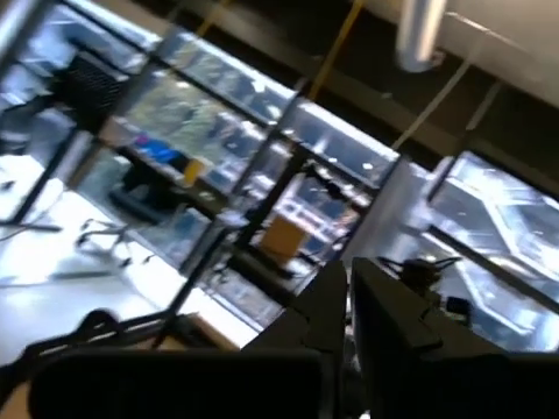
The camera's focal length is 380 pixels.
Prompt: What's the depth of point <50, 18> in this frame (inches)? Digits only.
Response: 155.1

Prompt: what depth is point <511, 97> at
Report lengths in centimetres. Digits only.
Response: 311.5

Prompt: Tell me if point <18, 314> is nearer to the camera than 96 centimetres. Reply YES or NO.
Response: NO

